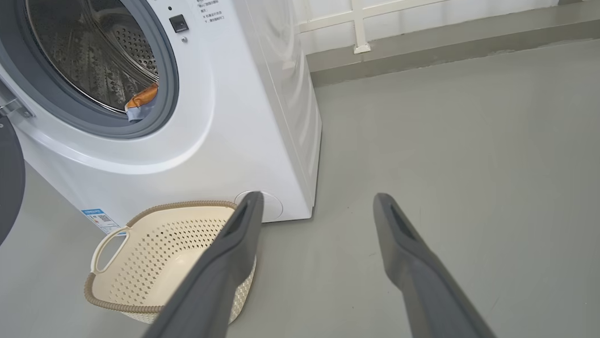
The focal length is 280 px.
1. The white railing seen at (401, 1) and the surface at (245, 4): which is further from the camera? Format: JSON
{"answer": "white railing seen at (401, 1)"}
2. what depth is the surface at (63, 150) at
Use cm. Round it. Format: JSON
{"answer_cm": 58}
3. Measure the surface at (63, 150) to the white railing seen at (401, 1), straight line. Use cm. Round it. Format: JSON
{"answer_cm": 115}
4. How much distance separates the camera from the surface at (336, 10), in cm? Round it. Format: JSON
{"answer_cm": 107}
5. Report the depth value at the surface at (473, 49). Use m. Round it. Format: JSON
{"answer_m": 0.97}
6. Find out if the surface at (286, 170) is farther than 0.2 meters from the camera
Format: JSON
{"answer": true}
